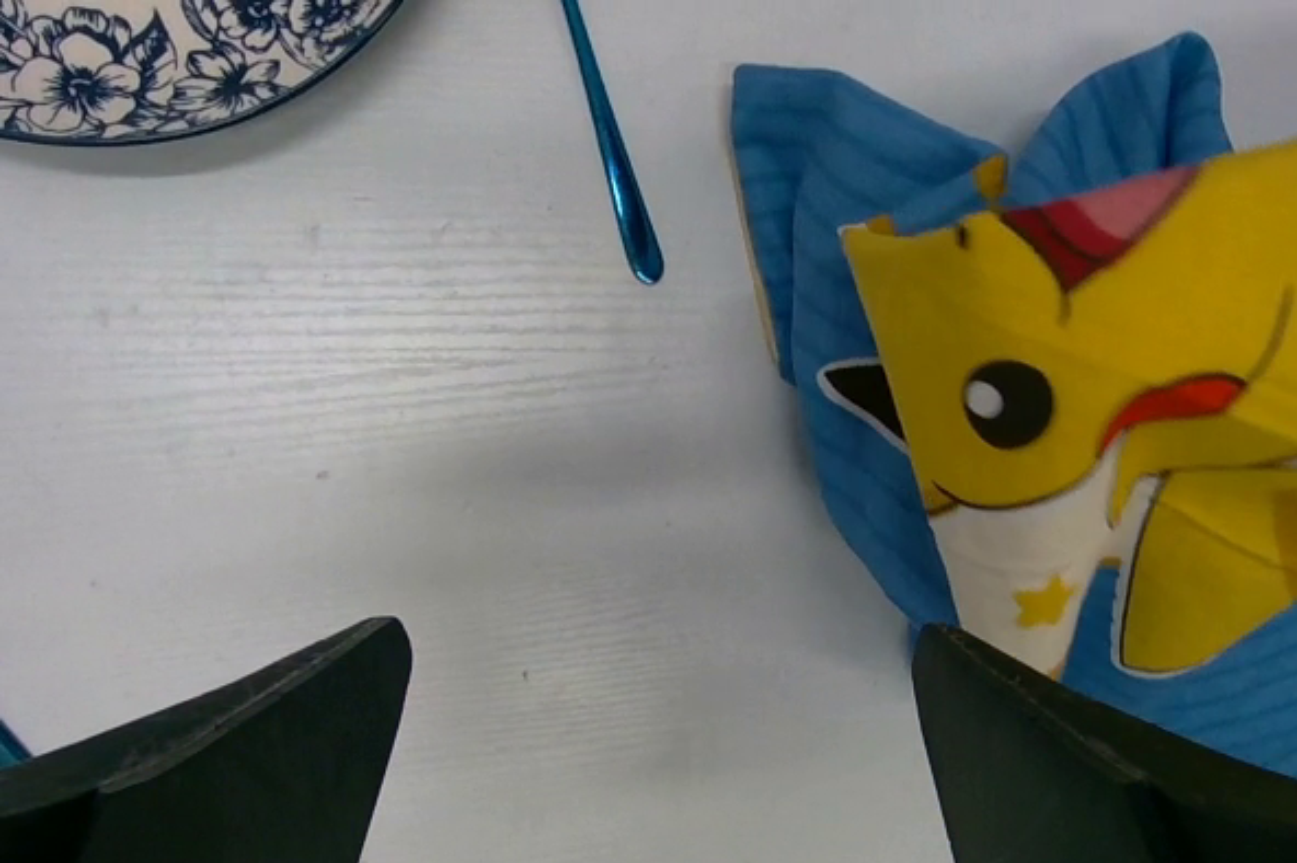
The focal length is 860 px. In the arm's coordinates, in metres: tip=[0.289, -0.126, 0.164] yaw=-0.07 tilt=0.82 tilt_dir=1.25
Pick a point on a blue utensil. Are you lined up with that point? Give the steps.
Blue utensil: pixel (610, 143)
Spot straight below the gripper: (565, 547)
Offset right in the picture ~ 0.014 m
Offset up in the picture ~ 0.131 m
Picture right, in the arm's axes = (cos(yaw), sin(yaw)) = (cos(-0.07), sin(-0.07)) = (0.998, -0.070)
Picture up, in the arm's axes = (-sin(yaw), cos(yaw)) = (0.070, 0.998)
Move = offset right * picture right + offset up * picture up = 0.014 * (0.998, -0.070) + 0.131 * (0.070, 0.998) = (0.023, 0.130) m
New position = tip + move = (0.289, -0.126) + (0.023, 0.130) = (0.312, 0.004) m
Distance to move = sqrt(0.023**2 + 0.130**2) = 0.132 m
Lined up (within 0.02 m)? 0.132 >= 0.02, so no
